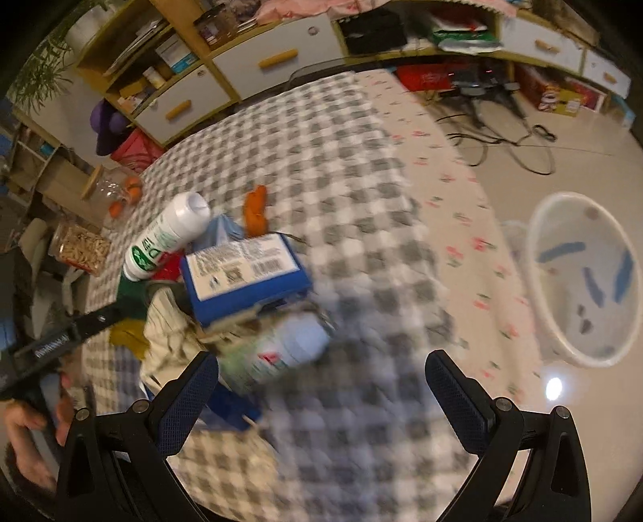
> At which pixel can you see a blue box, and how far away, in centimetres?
column 245, row 273, 18.4 cm
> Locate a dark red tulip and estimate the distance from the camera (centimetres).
Not in the image.
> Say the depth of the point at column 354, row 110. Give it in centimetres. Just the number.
28.0
